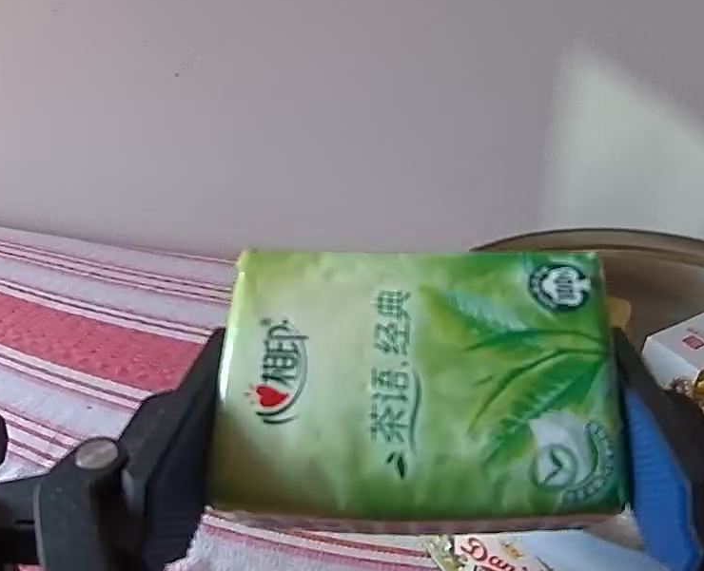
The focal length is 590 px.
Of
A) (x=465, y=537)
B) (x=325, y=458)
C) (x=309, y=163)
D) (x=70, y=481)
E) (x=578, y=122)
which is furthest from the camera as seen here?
(x=309, y=163)

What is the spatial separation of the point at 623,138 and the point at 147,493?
0.382 m

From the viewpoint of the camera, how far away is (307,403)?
9.6cm

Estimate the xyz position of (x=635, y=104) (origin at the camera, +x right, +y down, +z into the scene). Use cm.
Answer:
(19.3, -11.9, 34.9)

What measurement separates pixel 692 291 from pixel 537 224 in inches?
4.92

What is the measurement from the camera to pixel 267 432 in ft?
0.309

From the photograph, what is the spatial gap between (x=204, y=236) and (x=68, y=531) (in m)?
0.403

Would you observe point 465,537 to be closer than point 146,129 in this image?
Yes

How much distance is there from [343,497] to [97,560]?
1.60 inches

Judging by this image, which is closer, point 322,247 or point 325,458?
point 325,458

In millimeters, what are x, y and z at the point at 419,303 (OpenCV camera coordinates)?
(12, 3, 103)

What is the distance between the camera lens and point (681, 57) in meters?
0.327

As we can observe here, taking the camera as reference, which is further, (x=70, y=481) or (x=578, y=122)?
(x=578, y=122)

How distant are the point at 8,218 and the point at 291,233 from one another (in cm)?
28.9

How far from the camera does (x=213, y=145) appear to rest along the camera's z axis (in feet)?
1.366

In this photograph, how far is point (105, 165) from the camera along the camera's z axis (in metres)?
0.441

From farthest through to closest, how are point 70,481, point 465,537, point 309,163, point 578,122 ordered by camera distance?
1. point 309,163
2. point 578,122
3. point 465,537
4. point 70,481

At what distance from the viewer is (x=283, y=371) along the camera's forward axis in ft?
0.327

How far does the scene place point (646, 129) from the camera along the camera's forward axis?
1.166 feet

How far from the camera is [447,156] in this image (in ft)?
1.279

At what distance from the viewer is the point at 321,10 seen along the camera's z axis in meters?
0.359

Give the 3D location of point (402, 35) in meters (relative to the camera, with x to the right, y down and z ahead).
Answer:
(0.032, -0.164, 0.357)

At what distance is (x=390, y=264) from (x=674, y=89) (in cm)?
33.9
